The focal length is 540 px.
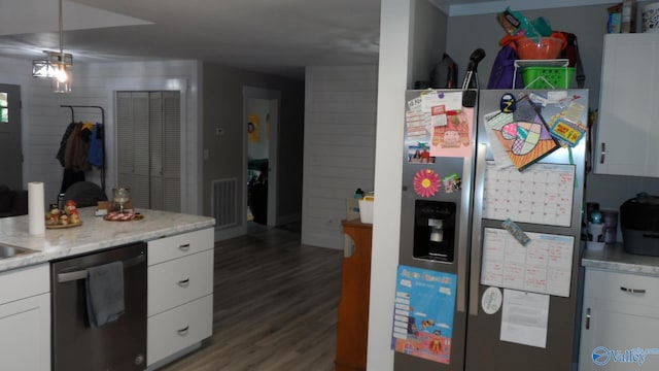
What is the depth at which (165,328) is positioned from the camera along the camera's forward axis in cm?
331

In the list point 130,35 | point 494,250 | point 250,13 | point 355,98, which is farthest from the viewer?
point 355,98

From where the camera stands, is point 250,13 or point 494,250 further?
point 250,13

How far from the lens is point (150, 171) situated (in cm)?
704

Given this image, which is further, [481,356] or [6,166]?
[6,166]

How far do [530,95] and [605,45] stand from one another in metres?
0.66

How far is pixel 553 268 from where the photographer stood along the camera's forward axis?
261 centimetres

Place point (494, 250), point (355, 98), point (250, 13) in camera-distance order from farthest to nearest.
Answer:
point (355, 98)
point (250, 13)
point (494, 250)

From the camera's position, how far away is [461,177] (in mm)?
2719

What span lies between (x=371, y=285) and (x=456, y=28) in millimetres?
1743

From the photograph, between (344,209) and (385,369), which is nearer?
(385,369)

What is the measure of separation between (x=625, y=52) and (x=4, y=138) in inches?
282

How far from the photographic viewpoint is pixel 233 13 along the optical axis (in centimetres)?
387

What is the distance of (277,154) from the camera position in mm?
8258

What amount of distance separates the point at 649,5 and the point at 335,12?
1.91m

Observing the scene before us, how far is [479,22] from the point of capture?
3410mm

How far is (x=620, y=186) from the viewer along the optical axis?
10.5 feet

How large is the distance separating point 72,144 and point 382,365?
5.79 meters

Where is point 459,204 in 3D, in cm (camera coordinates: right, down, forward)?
(66, 10, 273)

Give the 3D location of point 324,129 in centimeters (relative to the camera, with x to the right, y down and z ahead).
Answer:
(-6, -71, 679)

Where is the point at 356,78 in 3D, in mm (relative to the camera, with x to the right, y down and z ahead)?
(332, -1296, 6527)

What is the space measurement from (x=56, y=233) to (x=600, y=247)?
3.05 meters

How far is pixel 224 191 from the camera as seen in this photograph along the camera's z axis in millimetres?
7230
